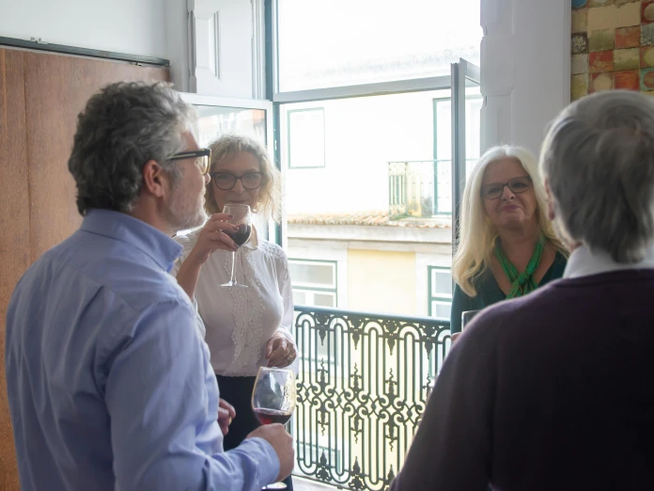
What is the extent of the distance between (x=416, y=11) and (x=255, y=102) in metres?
1.12

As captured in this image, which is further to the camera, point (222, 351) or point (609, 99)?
point (222, 351)

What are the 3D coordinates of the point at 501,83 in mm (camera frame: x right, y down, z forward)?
(761, -707, 2794)

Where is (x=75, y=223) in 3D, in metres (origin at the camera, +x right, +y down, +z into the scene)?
(-1.35, -0.12, 3.47)

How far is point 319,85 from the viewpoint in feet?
13.3

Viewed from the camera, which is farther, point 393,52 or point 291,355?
point 393,52

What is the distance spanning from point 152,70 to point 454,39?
176 centimetres

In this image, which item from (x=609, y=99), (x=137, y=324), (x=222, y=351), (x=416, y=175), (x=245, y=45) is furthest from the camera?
(x=416, y=175)

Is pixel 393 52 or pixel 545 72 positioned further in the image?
pixel 393 52

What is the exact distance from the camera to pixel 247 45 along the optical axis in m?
4.11

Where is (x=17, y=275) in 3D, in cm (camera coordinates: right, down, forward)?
(-153, 15, 319)

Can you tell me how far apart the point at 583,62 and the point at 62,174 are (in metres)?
2.58

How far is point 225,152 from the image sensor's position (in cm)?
230

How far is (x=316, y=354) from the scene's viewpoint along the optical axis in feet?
12.2

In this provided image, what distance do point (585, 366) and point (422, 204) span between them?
446cm

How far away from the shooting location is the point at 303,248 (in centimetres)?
842

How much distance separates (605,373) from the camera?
834 millimetres

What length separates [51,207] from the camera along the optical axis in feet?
11.0

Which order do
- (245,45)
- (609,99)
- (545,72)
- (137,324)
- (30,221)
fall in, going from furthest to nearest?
1. (245,45)
2. (30,221)
3. (545,72)
4. (137,324)
5. (609,99)

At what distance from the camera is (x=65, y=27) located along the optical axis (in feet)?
11.1

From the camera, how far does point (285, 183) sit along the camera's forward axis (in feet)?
13.8

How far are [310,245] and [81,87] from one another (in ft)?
15.6

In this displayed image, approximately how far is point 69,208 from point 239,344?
1.73 meters
